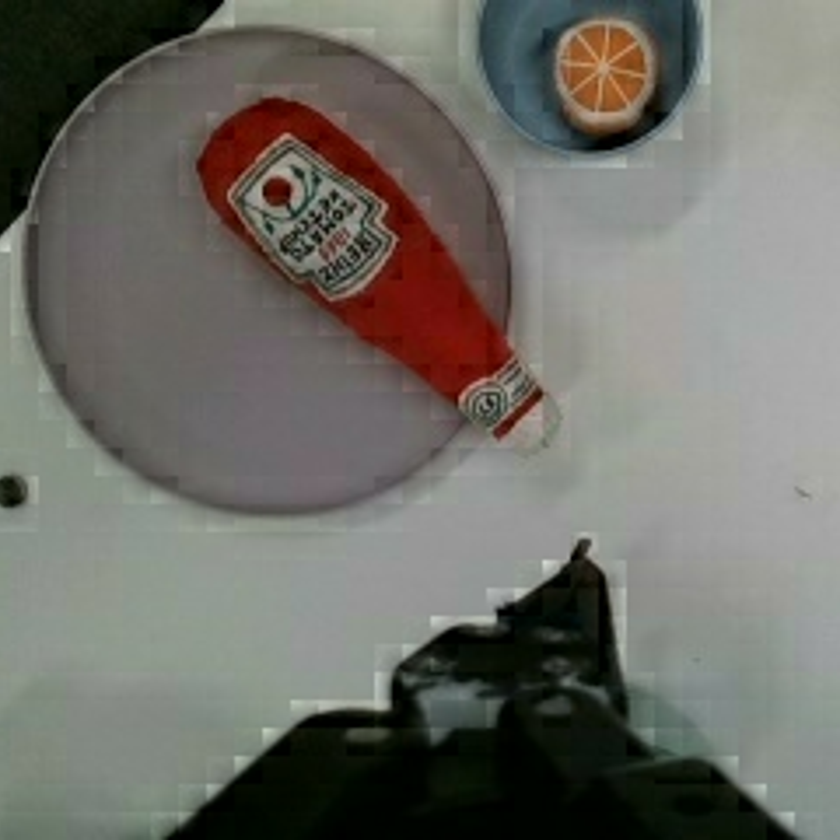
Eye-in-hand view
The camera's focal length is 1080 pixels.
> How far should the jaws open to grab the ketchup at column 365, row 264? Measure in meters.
I'd say 0.06 m.
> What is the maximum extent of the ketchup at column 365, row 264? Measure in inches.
Roughly 8 in at its longest.
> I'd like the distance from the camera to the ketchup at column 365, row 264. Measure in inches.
I'd say 20 in.
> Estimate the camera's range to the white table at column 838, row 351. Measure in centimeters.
I'd say 56 cm.
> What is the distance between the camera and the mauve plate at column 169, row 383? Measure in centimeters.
53 cm or so.
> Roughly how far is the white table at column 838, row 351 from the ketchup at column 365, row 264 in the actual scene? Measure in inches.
10 in
